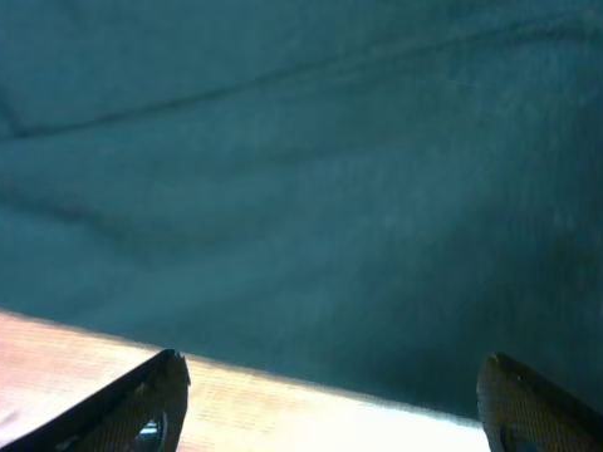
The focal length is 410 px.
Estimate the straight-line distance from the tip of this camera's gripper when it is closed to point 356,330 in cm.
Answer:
10.0

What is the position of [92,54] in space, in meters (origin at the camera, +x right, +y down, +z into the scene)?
(-0.123, -0.101, 0.248)

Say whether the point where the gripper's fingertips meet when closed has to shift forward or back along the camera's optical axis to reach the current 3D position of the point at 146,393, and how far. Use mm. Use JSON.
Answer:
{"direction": "back", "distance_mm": 17}

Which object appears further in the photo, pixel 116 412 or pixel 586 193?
pixel 586 193

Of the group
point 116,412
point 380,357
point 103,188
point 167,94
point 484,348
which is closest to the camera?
point 116,412

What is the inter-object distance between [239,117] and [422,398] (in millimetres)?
160

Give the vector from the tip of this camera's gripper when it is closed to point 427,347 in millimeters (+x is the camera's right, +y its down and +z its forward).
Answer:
(49, 19, 81)

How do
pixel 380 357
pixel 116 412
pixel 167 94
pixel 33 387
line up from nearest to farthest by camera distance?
pixel 116 412
pixel 380 357
pixel 167 94
pixel 33 387

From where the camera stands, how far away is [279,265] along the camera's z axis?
0.677 ft

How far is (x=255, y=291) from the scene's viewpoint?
0.22 m

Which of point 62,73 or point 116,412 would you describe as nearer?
point 116,412

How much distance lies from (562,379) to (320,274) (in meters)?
0.11

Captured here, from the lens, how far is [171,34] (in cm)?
21.9

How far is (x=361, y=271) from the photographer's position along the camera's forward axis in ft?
0.61

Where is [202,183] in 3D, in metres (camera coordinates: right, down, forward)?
(-0.052, -0.022, 0.222)

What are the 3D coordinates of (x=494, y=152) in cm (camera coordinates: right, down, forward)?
(7.5, -2.9, 15.3)

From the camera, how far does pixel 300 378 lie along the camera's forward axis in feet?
0.69

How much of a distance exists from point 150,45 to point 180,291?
13.7 centimetres

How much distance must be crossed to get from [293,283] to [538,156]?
0.401ft

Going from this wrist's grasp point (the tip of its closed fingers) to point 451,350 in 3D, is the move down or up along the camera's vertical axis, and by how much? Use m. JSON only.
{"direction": "down", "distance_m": 0.019}

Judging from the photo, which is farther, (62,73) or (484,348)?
(62,73)

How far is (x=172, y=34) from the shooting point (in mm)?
219

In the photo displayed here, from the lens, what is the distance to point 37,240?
0.974 ft

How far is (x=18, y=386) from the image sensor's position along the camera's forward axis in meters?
0.34

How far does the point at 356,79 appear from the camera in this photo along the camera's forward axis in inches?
6.90
